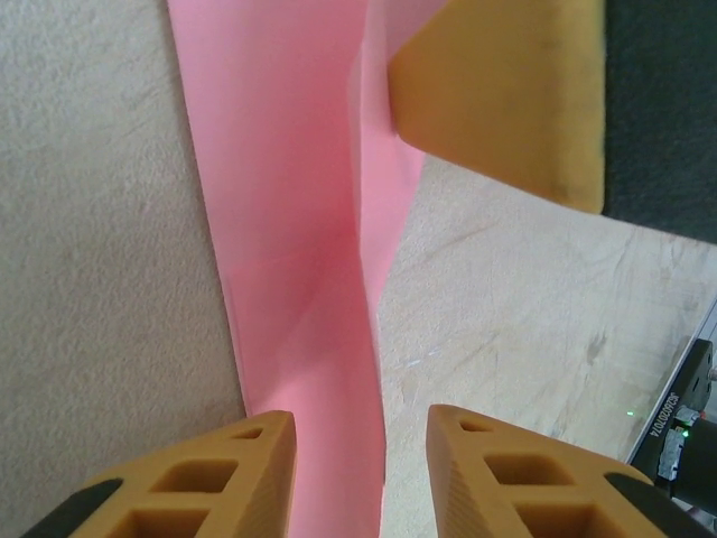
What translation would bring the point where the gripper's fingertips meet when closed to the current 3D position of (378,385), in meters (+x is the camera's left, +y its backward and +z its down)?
(-0.006, -0.033, 0.000)

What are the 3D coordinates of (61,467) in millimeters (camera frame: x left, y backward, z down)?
(53, -78, 37)

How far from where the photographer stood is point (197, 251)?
0.290 ft

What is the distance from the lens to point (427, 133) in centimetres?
7.2

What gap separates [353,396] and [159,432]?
0.05 m

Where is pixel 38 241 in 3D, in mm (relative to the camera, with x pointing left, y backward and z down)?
(52, -71, -4)

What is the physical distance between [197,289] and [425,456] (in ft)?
0.33

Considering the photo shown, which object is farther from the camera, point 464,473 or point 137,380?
point 137,380

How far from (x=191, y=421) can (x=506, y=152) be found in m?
0.08

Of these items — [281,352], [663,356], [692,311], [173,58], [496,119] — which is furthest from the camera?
[692,311]

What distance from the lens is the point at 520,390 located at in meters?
0.18

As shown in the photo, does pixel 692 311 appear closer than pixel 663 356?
No

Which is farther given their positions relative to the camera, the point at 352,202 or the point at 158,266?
the point at 352,202

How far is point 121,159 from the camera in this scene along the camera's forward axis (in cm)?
7.7

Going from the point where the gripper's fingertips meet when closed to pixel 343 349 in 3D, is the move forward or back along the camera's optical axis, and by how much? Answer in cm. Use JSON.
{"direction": "forward", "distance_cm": 2.2}

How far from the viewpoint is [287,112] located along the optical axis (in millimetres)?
96

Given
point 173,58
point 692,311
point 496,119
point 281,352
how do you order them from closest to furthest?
1. point 496,119
2. point 173,58
3. point 281,352
4. point 692,311

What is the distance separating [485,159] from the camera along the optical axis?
0.203 ft

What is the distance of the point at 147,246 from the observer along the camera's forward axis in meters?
0.08

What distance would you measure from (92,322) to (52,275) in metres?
0.01

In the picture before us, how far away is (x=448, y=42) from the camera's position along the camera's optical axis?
6.2 centimetres

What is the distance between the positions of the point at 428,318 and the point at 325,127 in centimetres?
6.8

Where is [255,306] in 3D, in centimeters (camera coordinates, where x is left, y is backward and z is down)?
(2.2, -9.8, 0.9)

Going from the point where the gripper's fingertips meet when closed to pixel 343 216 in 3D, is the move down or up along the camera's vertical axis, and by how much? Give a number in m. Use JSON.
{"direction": "up", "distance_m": 0.047}

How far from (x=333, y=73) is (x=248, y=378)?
0.07 m

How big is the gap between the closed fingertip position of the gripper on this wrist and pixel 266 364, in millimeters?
25

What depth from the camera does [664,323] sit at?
309mm
